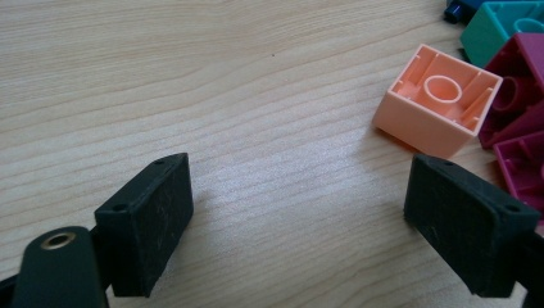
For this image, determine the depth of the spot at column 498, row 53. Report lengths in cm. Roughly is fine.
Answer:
11 cm
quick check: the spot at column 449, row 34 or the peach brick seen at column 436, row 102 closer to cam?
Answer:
the peach brick seen at column 436, row 102
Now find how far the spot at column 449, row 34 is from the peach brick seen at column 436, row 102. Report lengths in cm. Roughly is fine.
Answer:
8 cm
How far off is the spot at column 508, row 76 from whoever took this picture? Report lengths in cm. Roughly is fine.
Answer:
11 cm
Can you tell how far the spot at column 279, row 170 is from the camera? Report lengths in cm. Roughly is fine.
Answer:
11 cm
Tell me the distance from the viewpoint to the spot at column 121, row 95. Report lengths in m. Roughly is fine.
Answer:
0.13 m
